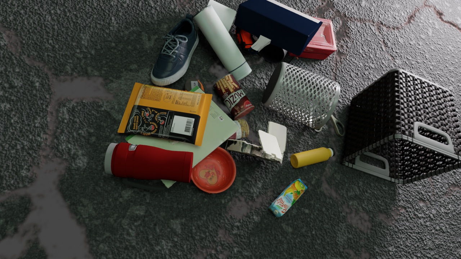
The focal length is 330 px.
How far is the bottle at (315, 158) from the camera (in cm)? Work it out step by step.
Edges: (290, 162), (334, 151)
Actual size parallel to the image plane ~ 13.9 cm
Apparent size = sqrt((334 - 290)**2 + (162 - 151)**2) = 45 px
Distance from the camera = focal length * actual size / apparent size = 330 * 13.9 / 45 = 101.9 cm
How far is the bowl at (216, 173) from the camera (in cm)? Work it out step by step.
Edges: (196, 186), (232, 157)
Actual size parallel to the image plane ~ 12.5 cm
Apparent size = sqrt((232 - 196)**2 + (186 - 157)**2) = 46 px
Distance from the camera = focal length * actual size / apparent size = 330 * 12.5 / 46 = 89.7 cm
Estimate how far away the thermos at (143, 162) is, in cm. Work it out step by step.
Edges: (105, 157), (192, 168)
Actual size parallel to the image plane ~ 21.4 cm
Apparent size = sqrt((192 - 105)**2 + (168 - 157)**2) = 88 px
Distance from the camera = focal length * actual size / apparent size = 330 * 21.4 / 88 = 80.2 cm
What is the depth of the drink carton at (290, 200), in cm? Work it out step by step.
Edges: (303, 182), (273, 213)
Actual size parallel to the image plane ~ 12.4 cm
Apparent size = sqrt((303 - 273)**2 + (213 - 182)**2) = 43 px
Distance from the camera = focal length * actual size / apparent size = 330 * 12.4 / 43 = 95.2 cm
